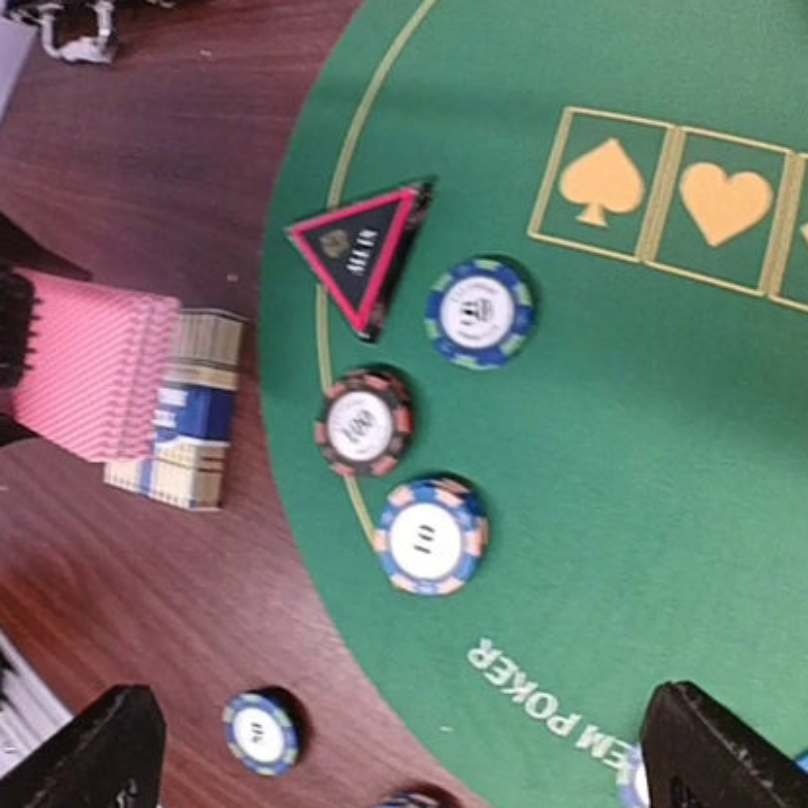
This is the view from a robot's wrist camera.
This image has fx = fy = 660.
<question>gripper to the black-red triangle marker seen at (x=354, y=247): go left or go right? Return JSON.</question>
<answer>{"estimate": "left"}</answer>
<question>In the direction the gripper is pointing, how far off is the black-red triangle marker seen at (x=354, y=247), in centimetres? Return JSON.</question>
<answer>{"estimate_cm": 19.9}</answer>
